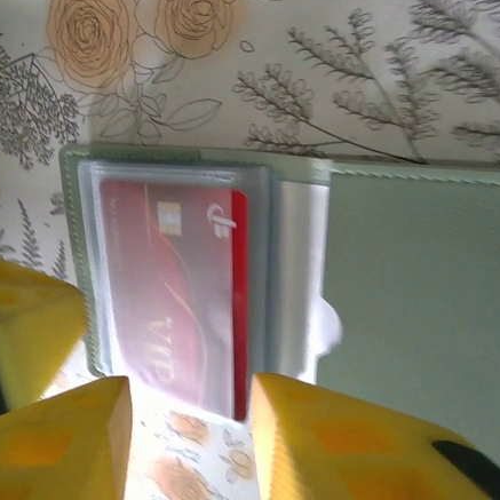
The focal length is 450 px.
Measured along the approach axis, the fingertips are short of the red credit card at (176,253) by 64 millimeters.
